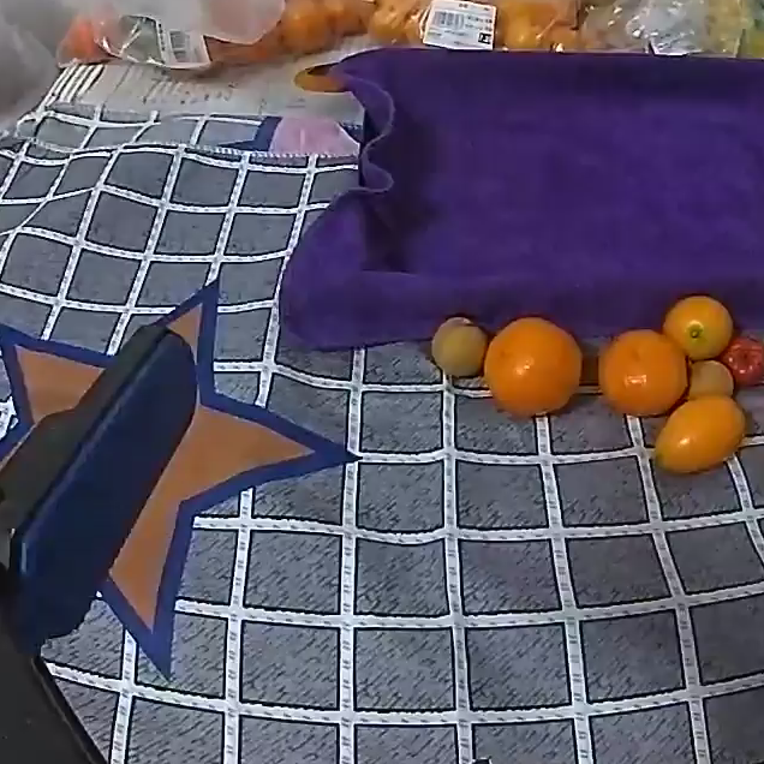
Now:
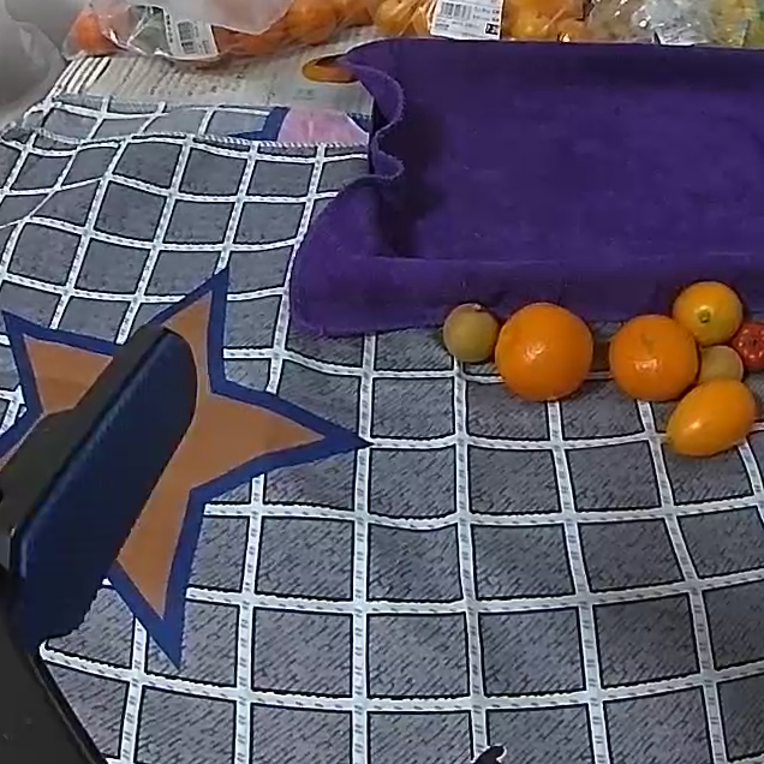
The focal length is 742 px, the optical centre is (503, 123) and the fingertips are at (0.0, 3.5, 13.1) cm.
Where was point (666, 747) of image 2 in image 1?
[651, 762]
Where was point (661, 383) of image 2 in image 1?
[650, 398]
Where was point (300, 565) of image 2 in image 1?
[288, 578]
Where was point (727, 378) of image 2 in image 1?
[716, 394]
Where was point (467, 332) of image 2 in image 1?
[456, 346]
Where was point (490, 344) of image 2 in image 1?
[479, 358]
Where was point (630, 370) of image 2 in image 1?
[619, 385]
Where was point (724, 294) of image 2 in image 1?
[715, 309]
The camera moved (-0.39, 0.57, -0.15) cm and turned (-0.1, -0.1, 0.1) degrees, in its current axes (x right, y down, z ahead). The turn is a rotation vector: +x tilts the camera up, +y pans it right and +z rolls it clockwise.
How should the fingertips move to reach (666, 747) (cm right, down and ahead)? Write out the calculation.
In image 1: (651, 762)
Lens distortion: too large to triangulate
Estimated depth ≈ 18.6 cm
Right of the camera ≈ 5.7 cm
Down from the camera ≈ 21.9 cm
Offset = (right, down, depth) − fingertips = (5.7, 21.9, 18.6) − (0.0, 3.5, 13.1) = (5.7, 18.4, 5.5) cm
Would the fingertips close on that exact spot? no
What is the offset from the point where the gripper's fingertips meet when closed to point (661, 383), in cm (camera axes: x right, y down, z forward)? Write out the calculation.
In image 1: (650, 398)
Lens distortion: too large to triangulate
Estimated depth ≈ 30.6 cm
Right of the camera ≈ 6.9 cm
Down from the camera ≈ 11.4 cm
Offset = (right, down, depth) − fingertips = (6.9, 11.4, 30.6) − (0.0, 3.5, 13.1) = (6.9, 7.9, 17.5) cm
Would the fingertips close on that exact spot? no
